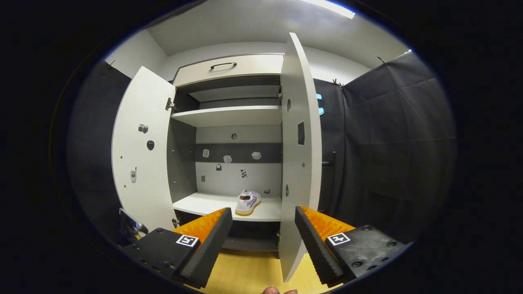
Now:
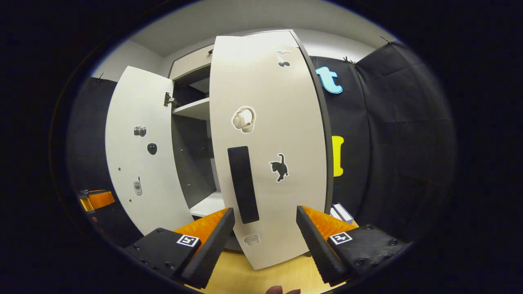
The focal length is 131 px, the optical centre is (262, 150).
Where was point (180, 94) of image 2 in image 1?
[179, 100]
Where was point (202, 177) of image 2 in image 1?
[187, 177]
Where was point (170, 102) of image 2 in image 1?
[171, 107]
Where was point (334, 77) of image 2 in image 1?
[319, 99]
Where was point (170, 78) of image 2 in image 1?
[173, 84]
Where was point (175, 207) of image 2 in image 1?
[161, 199]
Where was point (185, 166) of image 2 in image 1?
[173, 165]
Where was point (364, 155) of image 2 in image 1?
[337, 173]
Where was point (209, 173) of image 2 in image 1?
[193, 175]
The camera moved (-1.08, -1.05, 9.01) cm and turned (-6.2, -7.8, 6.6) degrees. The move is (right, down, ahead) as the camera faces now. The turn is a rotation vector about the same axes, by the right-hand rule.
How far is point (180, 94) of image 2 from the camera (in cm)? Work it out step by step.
Match in image 1: (179, 100)
Lens distortion: too large to triangulate
Depth ≈ 41.2 cm
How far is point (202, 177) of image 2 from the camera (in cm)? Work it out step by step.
Match in image 1: (187, 177)
Lens distortion: too large to triangulate
Depth ≈ 56.6 cm
